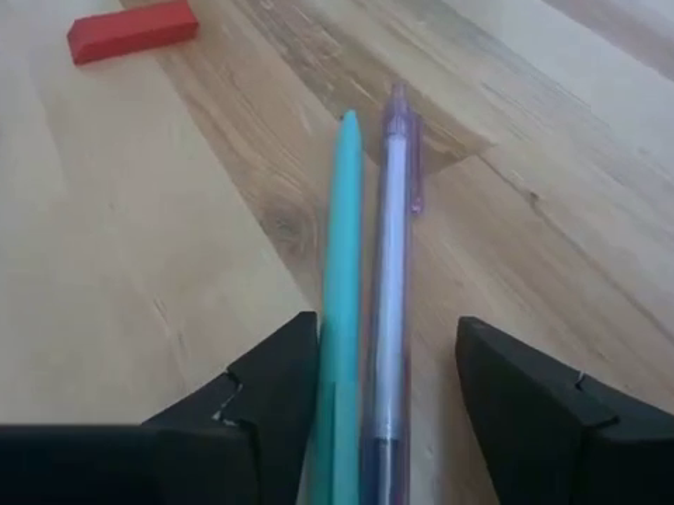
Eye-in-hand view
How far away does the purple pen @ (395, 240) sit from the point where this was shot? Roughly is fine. approx. 0.11 m
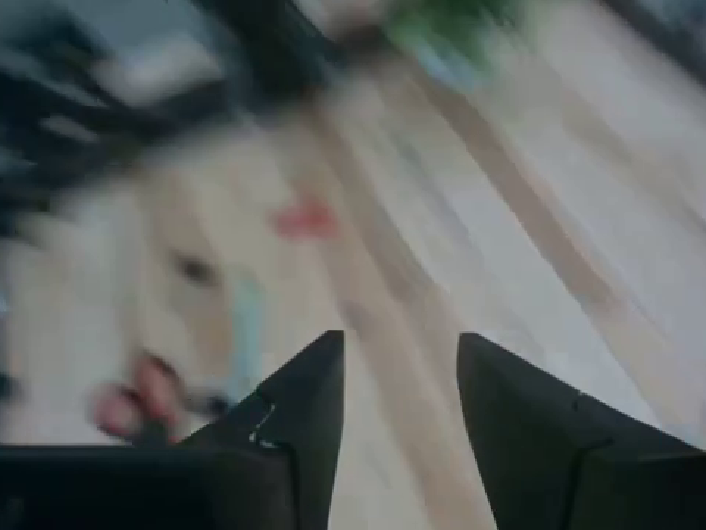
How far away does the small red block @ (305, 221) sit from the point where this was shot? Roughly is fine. approx. 0.46 m
